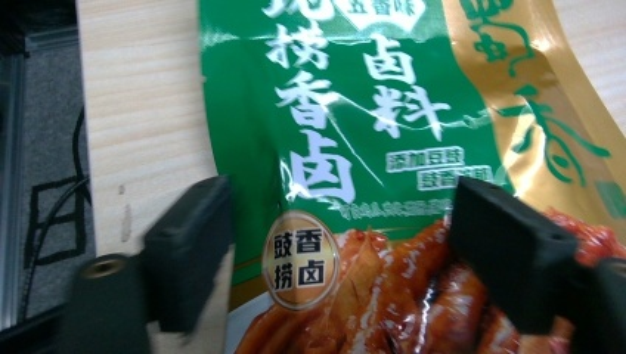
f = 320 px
* **estimated depth of the packet near (369, 170):** 10.6 cm
* **estimated depth of point (353, 314):** 8.6 cm
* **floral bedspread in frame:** No
